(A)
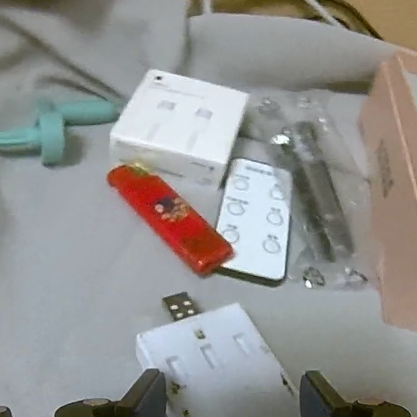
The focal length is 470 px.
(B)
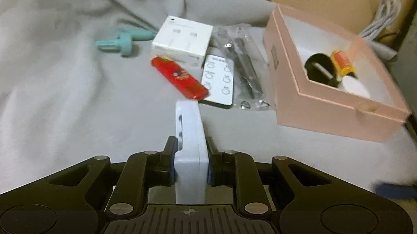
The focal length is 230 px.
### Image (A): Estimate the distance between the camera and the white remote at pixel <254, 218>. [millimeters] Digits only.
252

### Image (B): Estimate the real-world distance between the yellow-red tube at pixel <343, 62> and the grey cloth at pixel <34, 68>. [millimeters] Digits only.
456

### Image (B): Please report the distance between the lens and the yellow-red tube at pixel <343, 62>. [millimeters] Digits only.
329

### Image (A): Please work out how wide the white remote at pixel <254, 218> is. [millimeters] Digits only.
40

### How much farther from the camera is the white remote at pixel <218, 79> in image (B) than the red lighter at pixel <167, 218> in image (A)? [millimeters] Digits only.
44

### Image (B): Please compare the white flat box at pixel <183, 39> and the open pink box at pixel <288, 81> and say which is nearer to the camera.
open pink box

